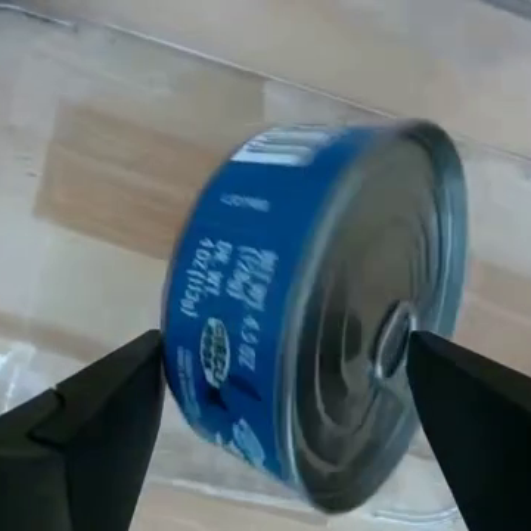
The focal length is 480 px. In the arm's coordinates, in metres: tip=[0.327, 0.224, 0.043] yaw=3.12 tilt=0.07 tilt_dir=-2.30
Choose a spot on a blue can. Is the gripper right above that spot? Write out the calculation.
Blue can: pixel (320, 258)
Spot straight below the gripper: (289, 349)
Error right in the image ≈ 0.002 m
Error up in the image ≈ 0.027 m
Image right, in the arm's axes = (cos(yaw), sin(yaw)) = (cos(3.12), sin(3.12)) = (-1.000, 0.022)
Image up, in the arm's axes = (-sin(yaw), cos(yaw)) = (-0.022, -1.000)
Move = error right × image right + error up × image up = 0.002 × (-1.000, 0.022) + 0.027 × (-0.022, -1.000) = (-0.003, -0.027) m
New position = tip + move = (0.327, 0.224) + (-0.003, -0.027) = (0.324, 0.197) m
Distance to move = √((-0.003)² + (-0.027)²) = 0.027 m
Lined up (within 0.02 m)? 0.027 ≥ 0.02, so no
